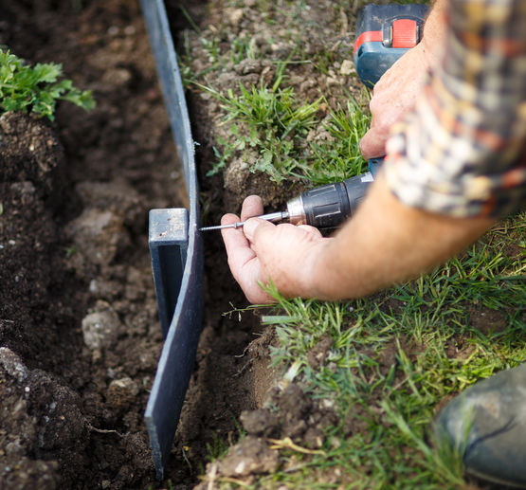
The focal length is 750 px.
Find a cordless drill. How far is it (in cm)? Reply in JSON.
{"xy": [371, 66], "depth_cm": 84.9}
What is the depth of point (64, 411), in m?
0.73
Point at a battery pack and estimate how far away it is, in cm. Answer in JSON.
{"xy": [386, 37], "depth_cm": 82.8}
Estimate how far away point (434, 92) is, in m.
0.55
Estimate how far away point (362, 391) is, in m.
0.68
